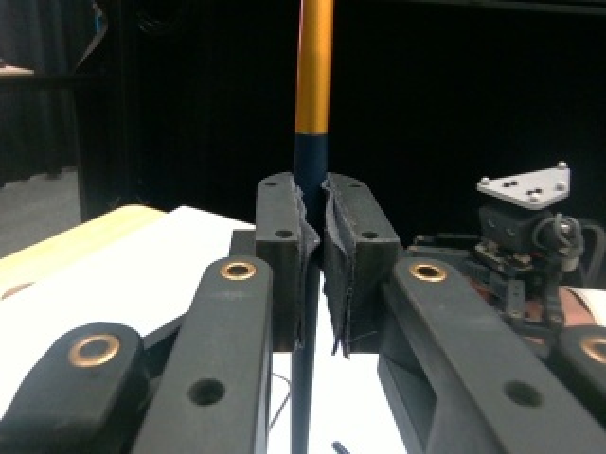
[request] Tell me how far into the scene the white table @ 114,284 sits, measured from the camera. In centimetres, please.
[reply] Roughly 40.9 cm from the viewpoint.
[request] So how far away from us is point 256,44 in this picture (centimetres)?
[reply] Looks like 108.0 cm.
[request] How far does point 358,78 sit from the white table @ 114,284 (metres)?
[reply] roughly 0.785 m
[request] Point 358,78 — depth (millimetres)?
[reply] It's 991 mm away.
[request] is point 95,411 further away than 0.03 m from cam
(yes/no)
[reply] Yes
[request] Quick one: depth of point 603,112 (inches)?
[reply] Looks like 34.5 in.
